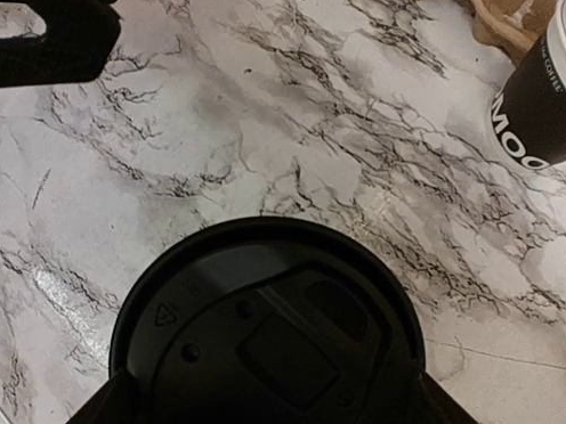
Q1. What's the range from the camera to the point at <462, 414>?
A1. About 7.1cm.

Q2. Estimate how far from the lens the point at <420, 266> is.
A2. About 22.9cm.

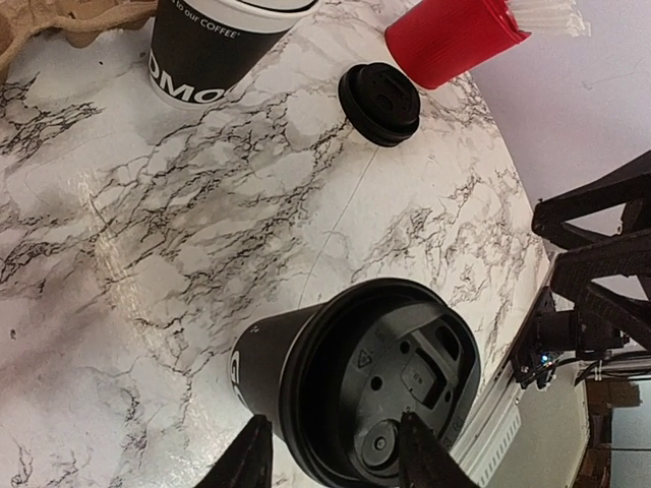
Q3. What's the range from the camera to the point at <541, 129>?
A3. About 50.6cm.

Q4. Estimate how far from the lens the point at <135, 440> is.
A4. About 15.2cm.

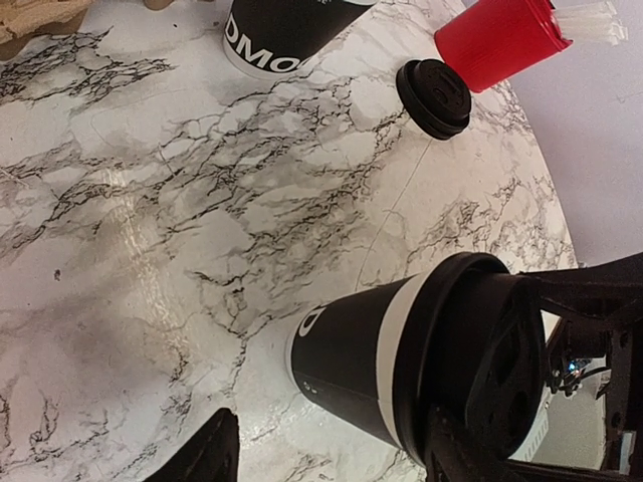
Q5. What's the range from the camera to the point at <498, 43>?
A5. About 31.2cm.

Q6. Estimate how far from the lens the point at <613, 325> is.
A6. About 12.2cm.

